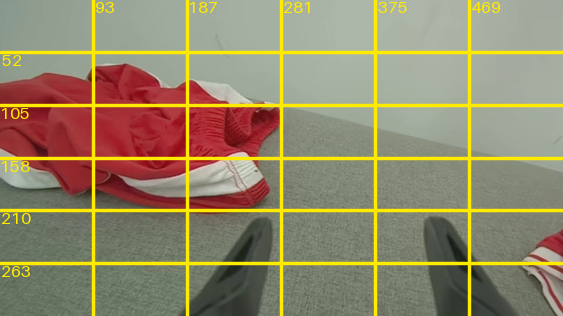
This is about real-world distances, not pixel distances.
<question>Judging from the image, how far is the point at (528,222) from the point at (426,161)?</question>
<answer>Just about 117 mm.</answer>
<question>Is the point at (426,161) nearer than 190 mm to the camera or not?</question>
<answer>no</answer>
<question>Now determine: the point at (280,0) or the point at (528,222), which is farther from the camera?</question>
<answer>The point at (280,0), it's more distant.</answer>
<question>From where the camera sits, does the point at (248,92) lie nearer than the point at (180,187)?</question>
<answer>no</answer>
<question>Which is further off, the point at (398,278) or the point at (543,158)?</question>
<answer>The point at (543,158), it's more distant.</answer>
